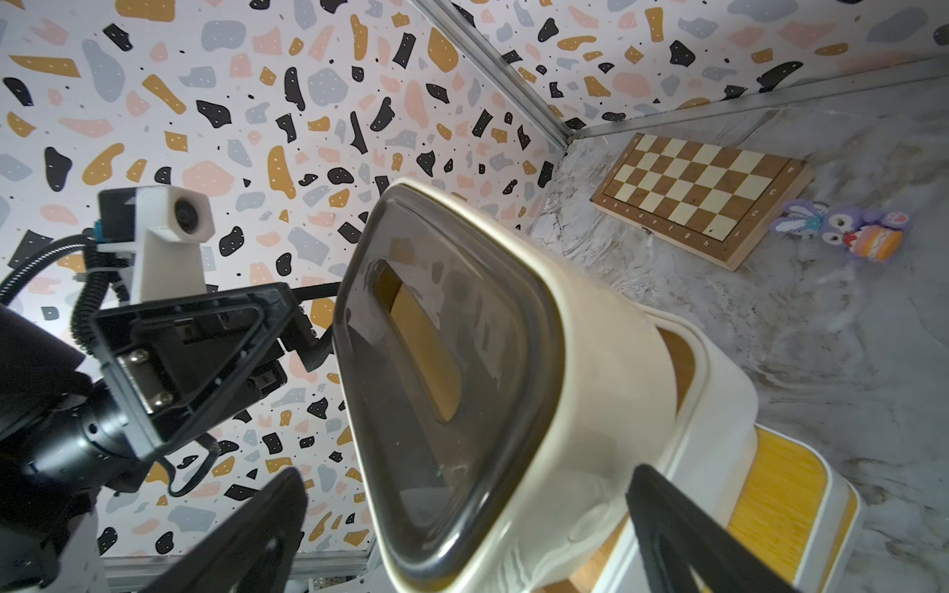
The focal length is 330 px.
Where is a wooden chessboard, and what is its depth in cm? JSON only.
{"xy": [703, 194], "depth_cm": 41.6}
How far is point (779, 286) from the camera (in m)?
0.351
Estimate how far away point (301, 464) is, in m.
0.667
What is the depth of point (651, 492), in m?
0.084
